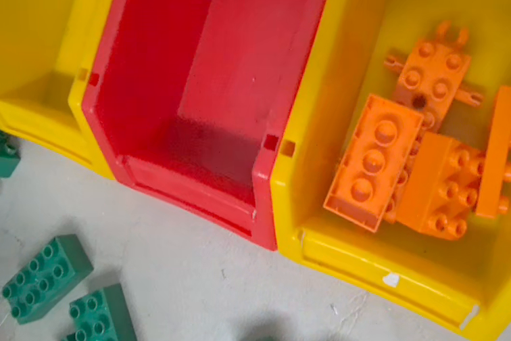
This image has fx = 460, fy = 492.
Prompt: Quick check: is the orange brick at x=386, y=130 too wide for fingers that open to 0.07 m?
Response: no

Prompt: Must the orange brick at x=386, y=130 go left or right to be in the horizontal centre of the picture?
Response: left

